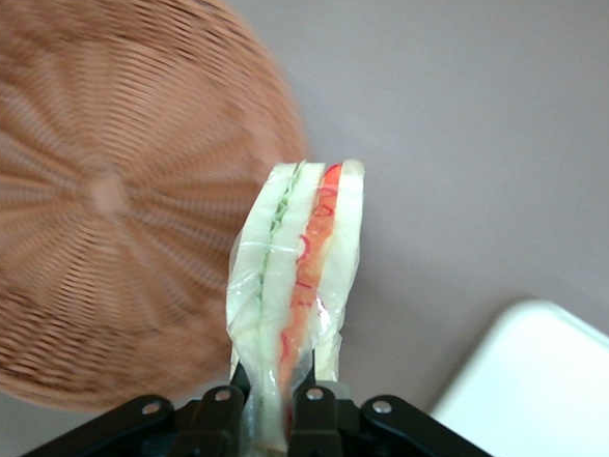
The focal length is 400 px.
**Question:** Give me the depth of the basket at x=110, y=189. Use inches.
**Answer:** 11.8 in

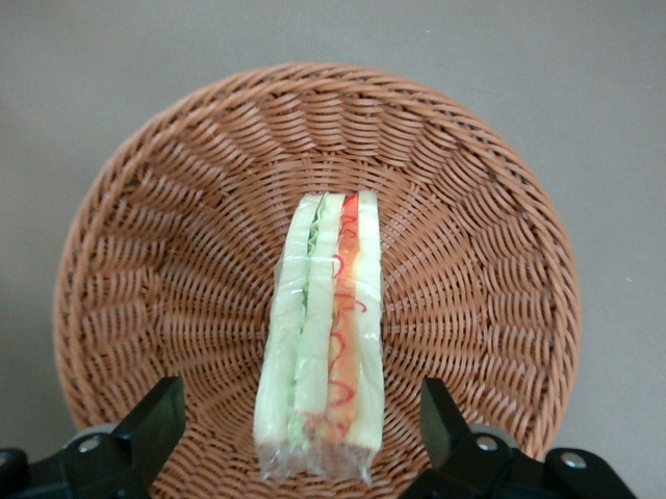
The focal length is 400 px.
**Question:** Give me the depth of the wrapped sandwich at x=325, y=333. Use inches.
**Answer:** 6.8 in

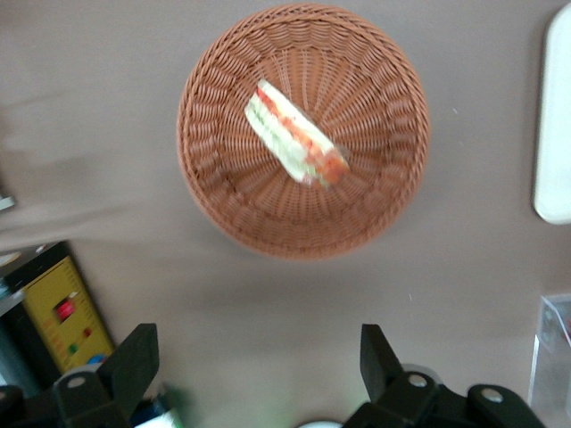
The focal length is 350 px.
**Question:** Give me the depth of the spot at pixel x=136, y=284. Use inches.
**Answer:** 21.4 in

